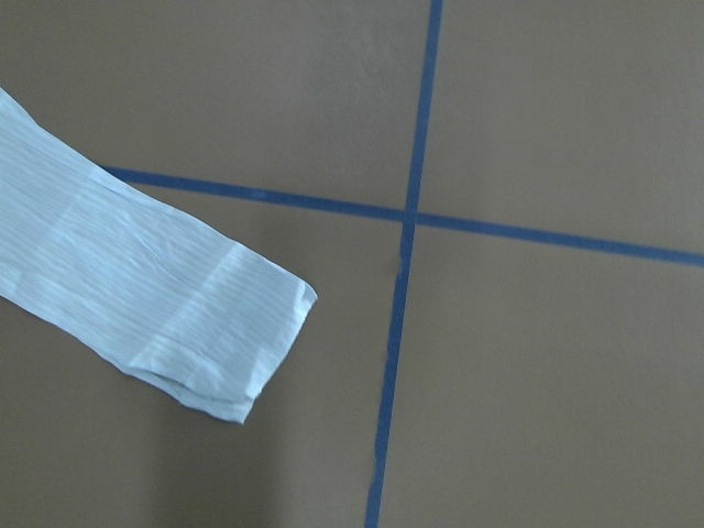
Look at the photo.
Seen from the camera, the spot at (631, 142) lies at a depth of four hundred sixteen millimetres.
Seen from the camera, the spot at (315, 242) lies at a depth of three hundred ninety-four millimetres.
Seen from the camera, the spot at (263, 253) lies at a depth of three hundred ninety-two millimetres.
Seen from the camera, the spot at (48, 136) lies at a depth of three hundred ninety-five millimetres.
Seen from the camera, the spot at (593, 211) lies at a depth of four hundred eight millimetres.
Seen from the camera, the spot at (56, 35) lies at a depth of four hundred five millimetres.
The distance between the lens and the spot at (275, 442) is three hundred seventy-seven millimetres.
